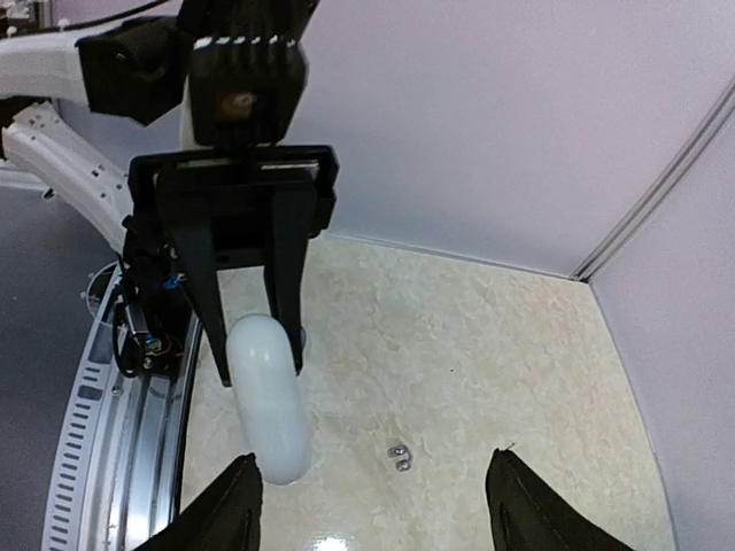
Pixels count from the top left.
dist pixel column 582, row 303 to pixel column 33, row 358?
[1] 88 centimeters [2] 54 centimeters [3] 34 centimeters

1

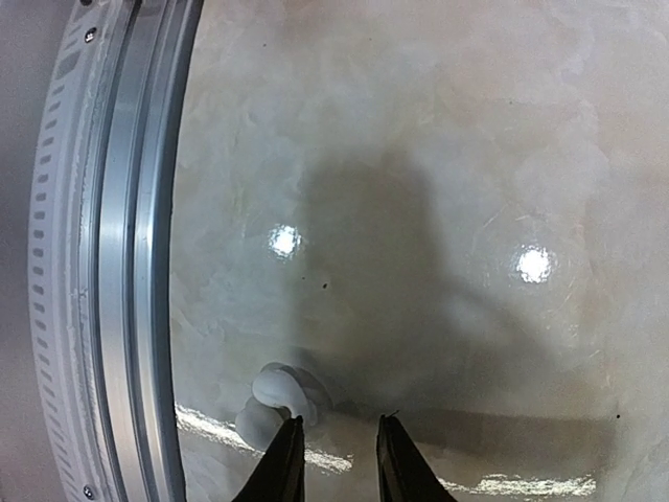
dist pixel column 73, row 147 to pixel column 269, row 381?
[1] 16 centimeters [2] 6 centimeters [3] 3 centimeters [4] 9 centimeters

1

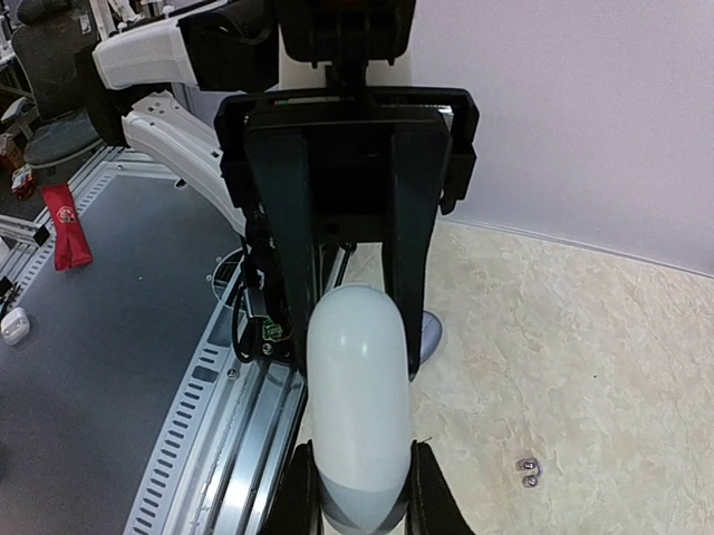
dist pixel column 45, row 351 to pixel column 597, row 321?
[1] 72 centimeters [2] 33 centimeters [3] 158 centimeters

1

